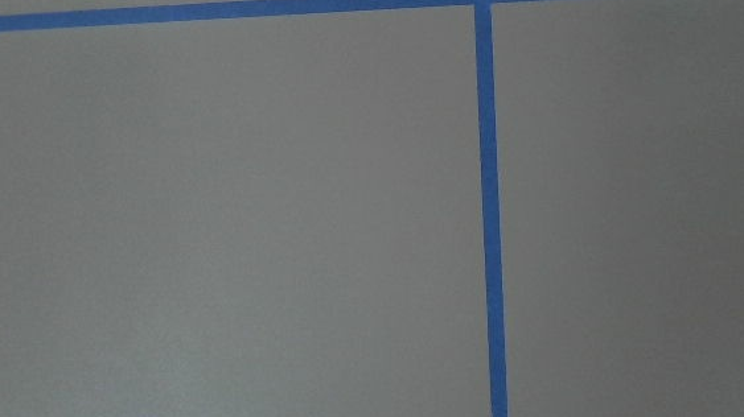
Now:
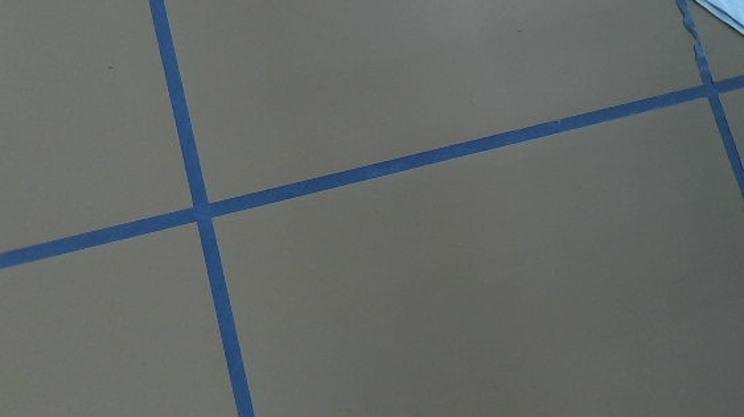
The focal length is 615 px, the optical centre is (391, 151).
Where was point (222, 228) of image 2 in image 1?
[500, 18]
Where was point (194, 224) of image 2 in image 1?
[471, 7]
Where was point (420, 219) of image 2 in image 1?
[735, 54]
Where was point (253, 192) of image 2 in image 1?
out of view
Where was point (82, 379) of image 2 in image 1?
[332, 146]
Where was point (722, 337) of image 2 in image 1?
out of view
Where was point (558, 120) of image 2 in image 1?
out of view
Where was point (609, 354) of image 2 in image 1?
out of view
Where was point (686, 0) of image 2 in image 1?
out of view
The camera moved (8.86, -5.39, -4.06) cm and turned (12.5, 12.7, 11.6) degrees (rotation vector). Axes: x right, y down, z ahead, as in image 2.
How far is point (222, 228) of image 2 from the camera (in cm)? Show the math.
Match in image 1: (500, 18)
Lens distortion: small
Corrected for the turn = (500, 18) rotated by (-12.5, -12.7, -11.6) degrees = (347, 150)
Parallax in x = 347 - 222 = 125 px
Pixels from centre = 347 - 391 = -44 px
Depth = (focal length × move right - pixels from centre × move ahead) / parallax = (615 × 8.86 - (-44) × (-4.06)) / 125 = (5448.9 - 178.64) / 125 = 5270.26 / 125 = 42.2 cm
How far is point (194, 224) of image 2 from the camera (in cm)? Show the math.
Match in image 1: (471, 7)
Lens distortion: small
Corrected for the turn = (471, 7) rotated by (-12.5, -12.7, -11.6) degrees = (318, 144)
Parallax in x = 318 - 194 = 124 px
Pixels from centre = 318 - 391 = -73 px
Depth = (focal length × move right - pixels from centre × move ahead) / parallax = (615 × 8.86 - (-73) × (-4.06)) / 124 = (5448.9 - 296.38) / 124 = 5152.52 / 124 = 41.6 cm
